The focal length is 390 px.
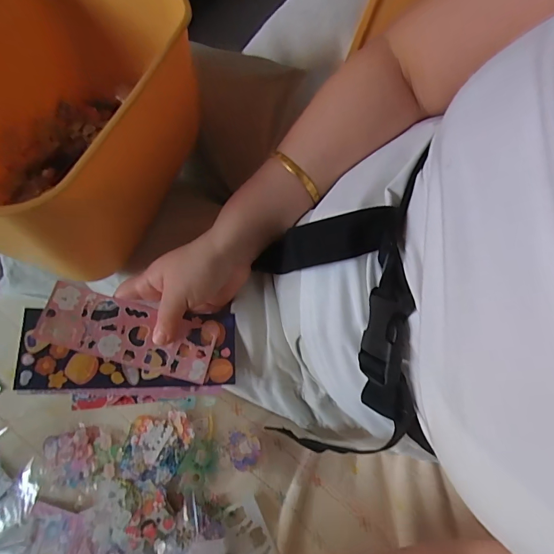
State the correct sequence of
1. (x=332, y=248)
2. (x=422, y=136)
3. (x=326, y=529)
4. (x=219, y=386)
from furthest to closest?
(x=326, y=529) > (x=219, y=386) > (x=422, y=136) > (x=332, y=248)

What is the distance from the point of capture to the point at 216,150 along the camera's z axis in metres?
0.455

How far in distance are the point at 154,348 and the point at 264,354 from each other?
0.328 feet

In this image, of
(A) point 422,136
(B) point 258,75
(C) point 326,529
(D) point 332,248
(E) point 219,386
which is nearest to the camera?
(D) point 332,248

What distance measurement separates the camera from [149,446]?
0.394m

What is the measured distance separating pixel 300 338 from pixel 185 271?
108 millimetres

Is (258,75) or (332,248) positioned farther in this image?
(258,75)

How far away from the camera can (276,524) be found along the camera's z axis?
37.8 cm

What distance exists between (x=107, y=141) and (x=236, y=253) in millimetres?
126

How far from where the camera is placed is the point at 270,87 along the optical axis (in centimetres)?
43.0

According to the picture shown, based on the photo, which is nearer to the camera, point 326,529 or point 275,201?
point 275,201

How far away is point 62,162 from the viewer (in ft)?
1.300

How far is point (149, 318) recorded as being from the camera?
1.145 feet

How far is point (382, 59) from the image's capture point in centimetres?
30.5

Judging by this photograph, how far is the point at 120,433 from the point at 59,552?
10.8cm

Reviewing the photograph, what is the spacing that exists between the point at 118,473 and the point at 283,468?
6.54 inches

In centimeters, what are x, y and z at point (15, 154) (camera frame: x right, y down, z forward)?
(-27.0, -12.7, 40.1)

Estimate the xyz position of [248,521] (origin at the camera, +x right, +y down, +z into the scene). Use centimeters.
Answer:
(-2.8, 23.6, 37.4)

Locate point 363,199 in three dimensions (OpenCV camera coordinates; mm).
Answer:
(65, -58, 288)

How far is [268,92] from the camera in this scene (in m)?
0.432

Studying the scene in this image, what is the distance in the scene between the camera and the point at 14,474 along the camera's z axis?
0.388m

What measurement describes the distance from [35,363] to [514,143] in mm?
360

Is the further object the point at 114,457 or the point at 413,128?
the point at 114,457
